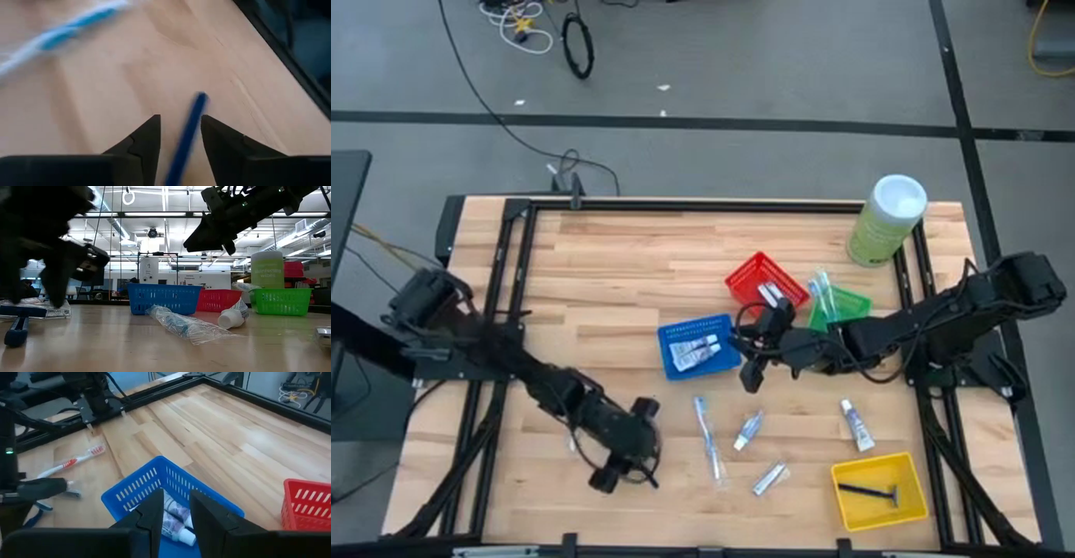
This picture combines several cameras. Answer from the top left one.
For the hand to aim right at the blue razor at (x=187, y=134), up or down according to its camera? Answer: Down.
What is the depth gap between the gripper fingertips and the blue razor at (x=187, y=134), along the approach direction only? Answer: Around 1.6 cm.
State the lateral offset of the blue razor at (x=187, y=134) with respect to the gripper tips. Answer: Right: 0.6 cm.
